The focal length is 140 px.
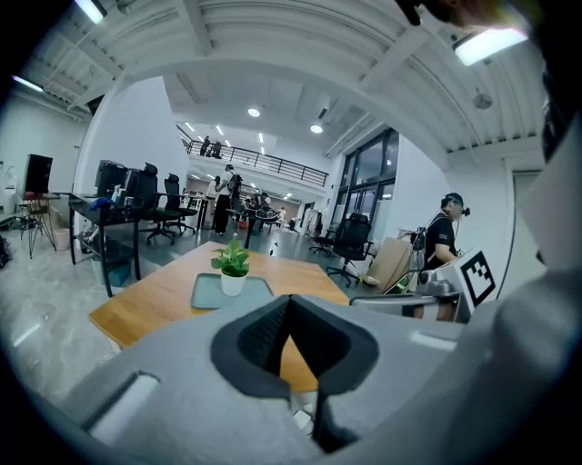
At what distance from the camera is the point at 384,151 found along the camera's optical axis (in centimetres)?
362.1

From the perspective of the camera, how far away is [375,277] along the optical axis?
2379 mm

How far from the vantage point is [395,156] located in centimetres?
325.2

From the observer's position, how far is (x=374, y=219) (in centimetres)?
371.8

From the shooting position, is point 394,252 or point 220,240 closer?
point 394,252

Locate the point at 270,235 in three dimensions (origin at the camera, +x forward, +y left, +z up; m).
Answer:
(4.629, 0.694, -0.199)

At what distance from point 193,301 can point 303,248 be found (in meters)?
3.713

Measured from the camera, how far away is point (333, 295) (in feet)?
2.435

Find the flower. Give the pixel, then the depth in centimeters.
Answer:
(234,268), 50.4 centimeters

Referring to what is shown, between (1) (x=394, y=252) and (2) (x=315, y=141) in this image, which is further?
(2) (x=315, y=141)

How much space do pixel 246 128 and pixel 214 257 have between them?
7680 mm

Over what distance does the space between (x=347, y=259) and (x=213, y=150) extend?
7.763 metres

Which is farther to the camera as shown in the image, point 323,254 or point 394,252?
point 323,254

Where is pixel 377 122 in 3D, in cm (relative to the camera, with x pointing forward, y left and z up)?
(347.5, -295.3, 367.4)

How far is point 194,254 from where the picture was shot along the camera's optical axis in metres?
0.746

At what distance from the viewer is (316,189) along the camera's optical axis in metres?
6.621

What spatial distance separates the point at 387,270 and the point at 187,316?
9.450ft

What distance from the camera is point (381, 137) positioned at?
384.5 cm
